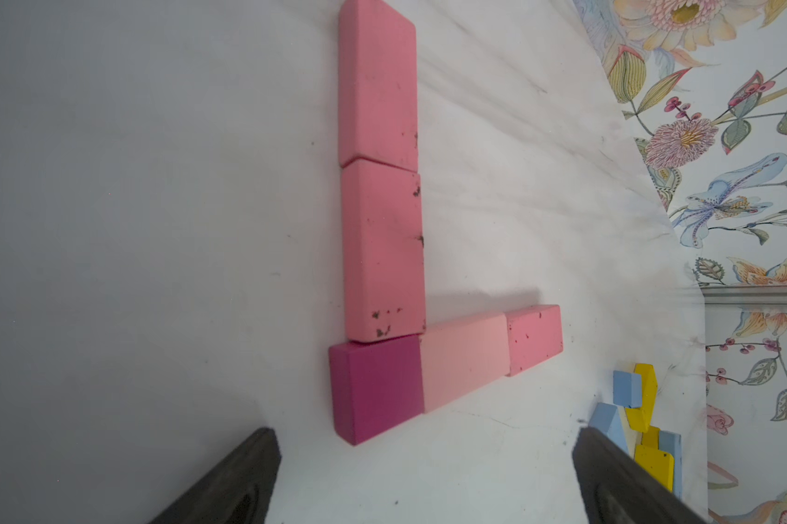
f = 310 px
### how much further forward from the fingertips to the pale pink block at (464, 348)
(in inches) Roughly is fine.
roughly 2 inches

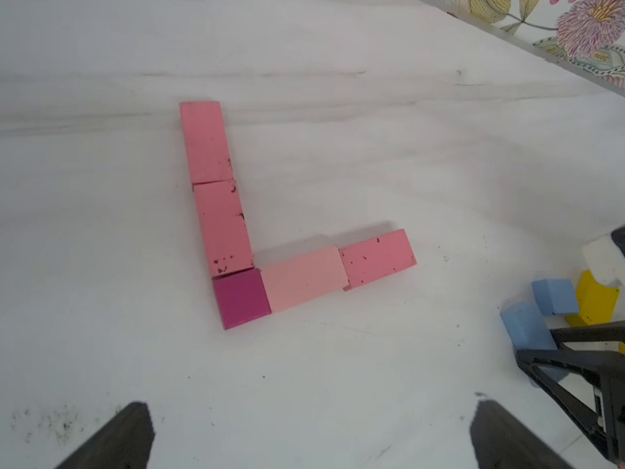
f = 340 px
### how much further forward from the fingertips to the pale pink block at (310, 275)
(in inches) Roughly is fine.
roughly 5 inches

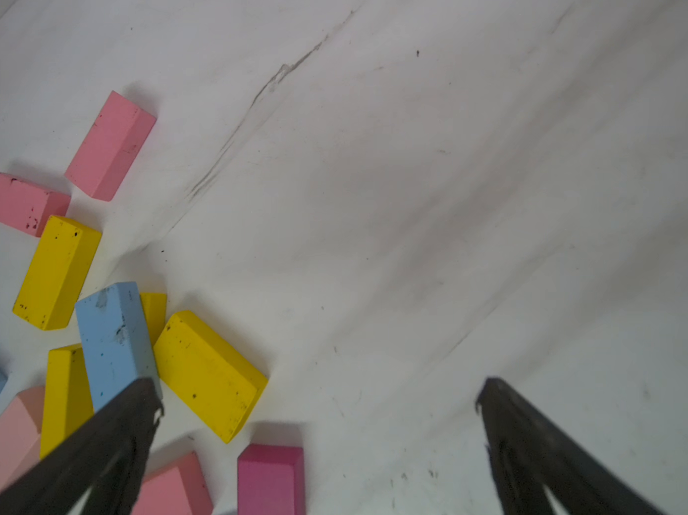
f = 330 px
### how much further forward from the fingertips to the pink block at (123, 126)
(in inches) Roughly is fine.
roughly 6 inches

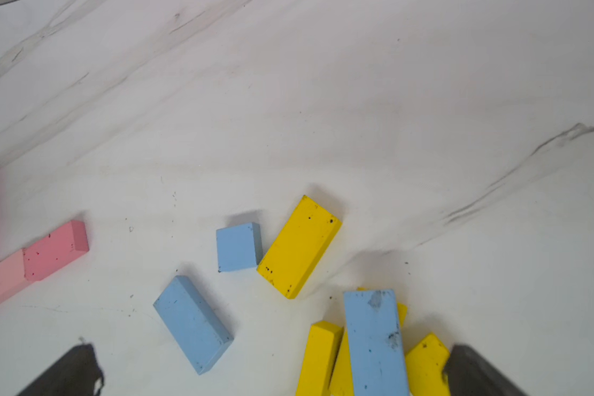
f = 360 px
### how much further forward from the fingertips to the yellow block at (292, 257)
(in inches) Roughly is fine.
roughly 5 inches

